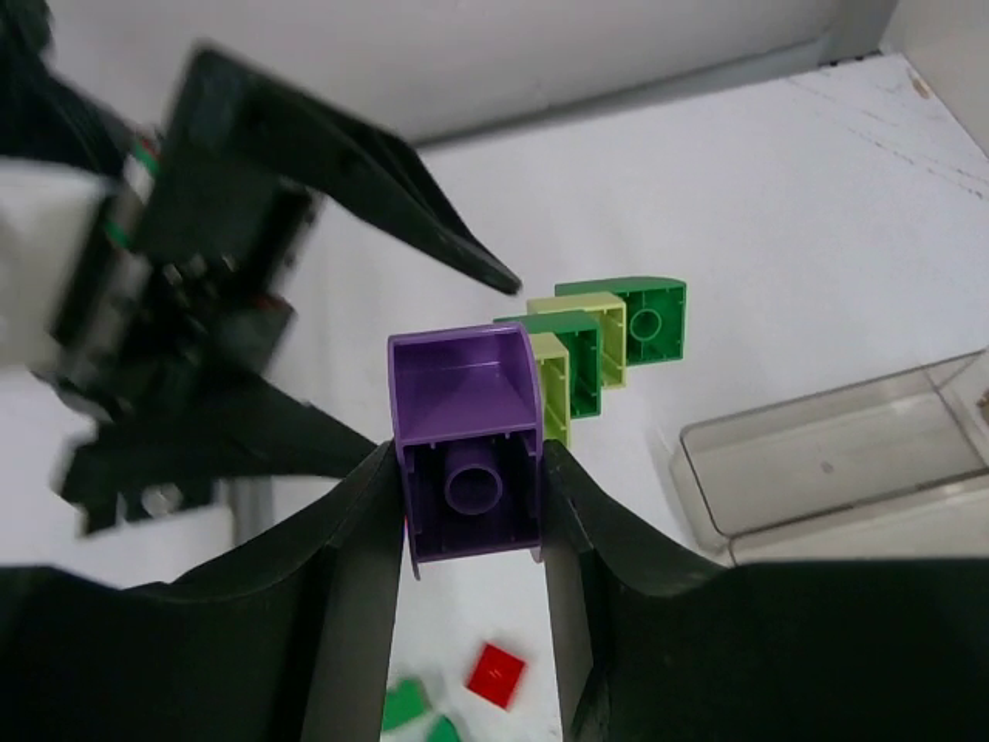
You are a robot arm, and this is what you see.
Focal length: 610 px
**Question:** Along whichever side is longest, how long is the purple brick near (465, 385)?
**Answer:** 5 cm, roughly.

**Question:** Can the hand, opened 7 cm, get around the purple brick near (465, 385)? (yes/no)
**Answer:** yes

**Question:** Of the purple brick near (465, 385) and the bright green brick near (654, 300), which has the smaller depth?
**Answer:** The purple brick.

